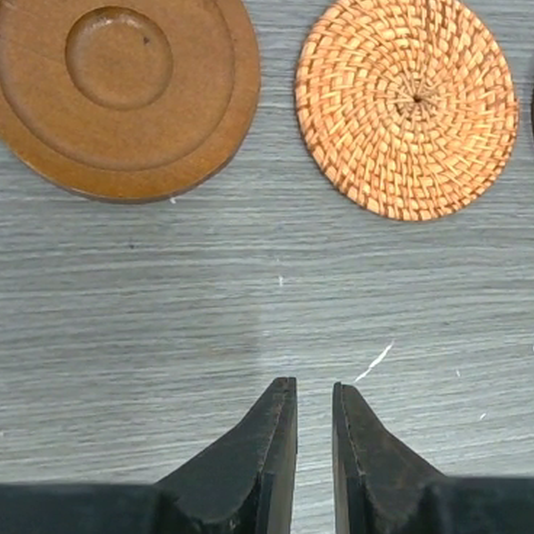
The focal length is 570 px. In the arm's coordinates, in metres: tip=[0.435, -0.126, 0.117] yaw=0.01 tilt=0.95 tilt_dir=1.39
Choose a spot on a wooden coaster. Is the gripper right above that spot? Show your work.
Wooden coaster: at (118, 84)
Spot straight below the gripper: (254, 375)
Offset right in the image ≈ -0.058 m
Offset up in the image ≈ 0.115 m
Image right, in the arm's axes = (cos(yaw), sin(yaw)) = (cos(0.01), sin(0.01)) = (1.000, 0.010)
Image up, in the arm's axes = (-sin(yaw), cos(yaw)) = (-0.010, 1.000)
Move = offset right × image right + offset up × image up = -0.058 × (1.000, 0.010) + 0.115 × (-0.010, 1.000) = (-0.059, 0.114) m
Target = tip + move = (0.435, -0.126) + (-0.059, 0.114) = (0.376, -0.012) m
Length of the move = √((-0.059)² + 0.114²) = 0.128 m
Lined up (within 0.02 m)? 0.128 ≥ 0.02, so no
